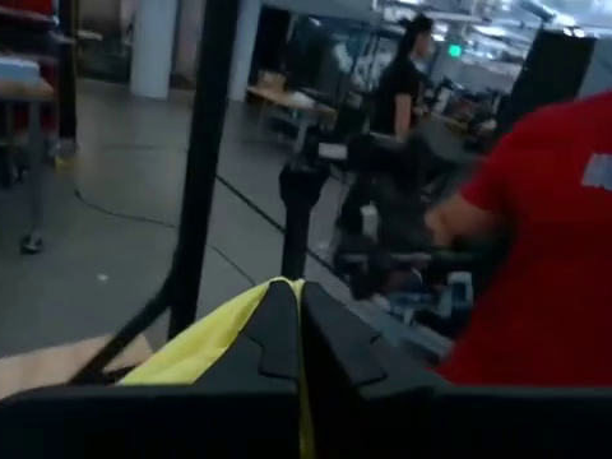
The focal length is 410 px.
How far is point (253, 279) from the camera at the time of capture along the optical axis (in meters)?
2.43

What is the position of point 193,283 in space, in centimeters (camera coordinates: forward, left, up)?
(62.6, 17.5, -8.4)

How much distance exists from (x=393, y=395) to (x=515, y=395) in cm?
2.0

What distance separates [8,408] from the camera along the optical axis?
32 millimetres

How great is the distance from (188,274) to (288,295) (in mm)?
549

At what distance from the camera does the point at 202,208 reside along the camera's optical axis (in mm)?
577

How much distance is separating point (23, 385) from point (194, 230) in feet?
1.39

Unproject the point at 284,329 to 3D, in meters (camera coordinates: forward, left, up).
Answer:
(0.077, 0.004, -0.019)

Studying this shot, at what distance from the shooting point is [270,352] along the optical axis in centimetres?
6.8

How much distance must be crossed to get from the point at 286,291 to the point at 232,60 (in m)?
0.48

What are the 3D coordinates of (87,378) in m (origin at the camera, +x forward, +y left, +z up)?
(0.657, 0.367, -0.249)

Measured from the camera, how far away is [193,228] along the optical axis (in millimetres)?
585

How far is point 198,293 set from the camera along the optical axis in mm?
644

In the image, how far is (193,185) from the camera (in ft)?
1.84

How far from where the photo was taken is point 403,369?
0.212ft

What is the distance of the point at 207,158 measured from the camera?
550 millimetres

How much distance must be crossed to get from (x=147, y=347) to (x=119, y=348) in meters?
0.13
